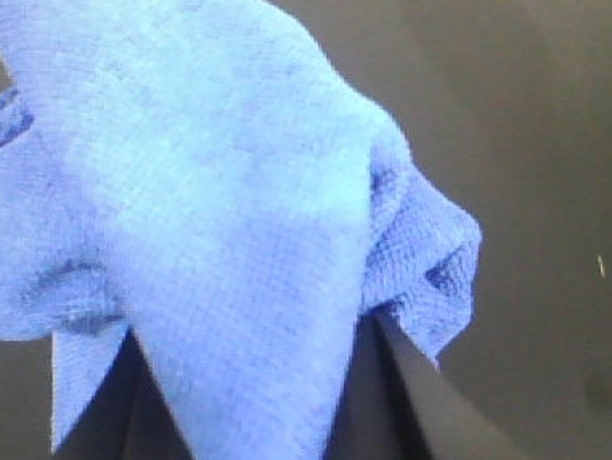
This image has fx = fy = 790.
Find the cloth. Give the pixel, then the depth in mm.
x=183, y=203, 105 mm
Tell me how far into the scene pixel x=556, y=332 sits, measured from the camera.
387 mm, roughly.
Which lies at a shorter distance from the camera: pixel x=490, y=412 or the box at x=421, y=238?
No box in view, so I can't say.
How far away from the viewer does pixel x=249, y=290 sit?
98 mm.
